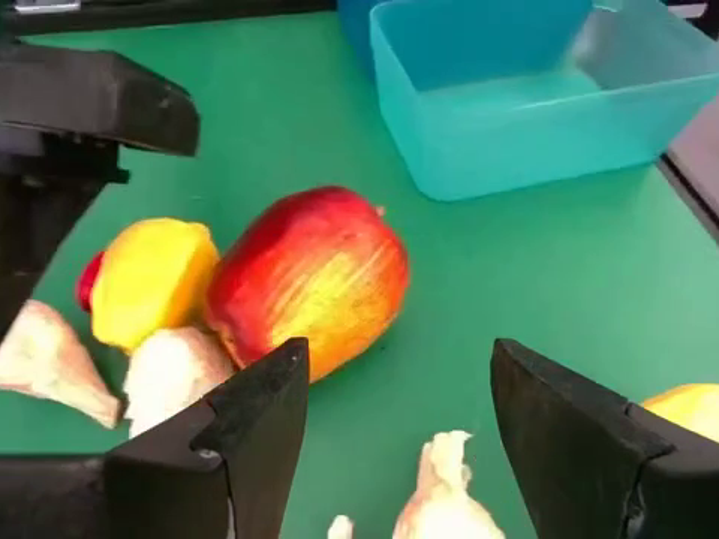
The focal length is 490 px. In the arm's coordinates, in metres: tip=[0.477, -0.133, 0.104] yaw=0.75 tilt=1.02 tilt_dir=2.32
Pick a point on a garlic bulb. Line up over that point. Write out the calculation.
Garlic bulb: at (444, 490)
Spot straight below the gripper: (389, 488)
Offset right in the image ≈ 0.018 m
Offset up in the image ≈ -0.007 m
Image right, in the arm's axes = (cos(yaw), sin(yaw)) = (cos(0.75), sin(0.75)) = (0.732, 0.682)
Image up, in the arm's axes = (-sin(yaw), cos(yaw)) = (-0.682, 0.732)
Move = offset right × image right + offset up × image up = 0.018 × (0.732, 0.682) + (-0.007) × (-0.682, 0.732) = (0.018, 0.007) m
New position = tip + move = (0.477, -0.133) + (0.018, 0.007) = (0.495, -0.126) m
Length of the move = √(0.018² + 0.007²) = 0.019 m
Lined up already (within 0.02 m)? 0.019 < 0.02, so yes
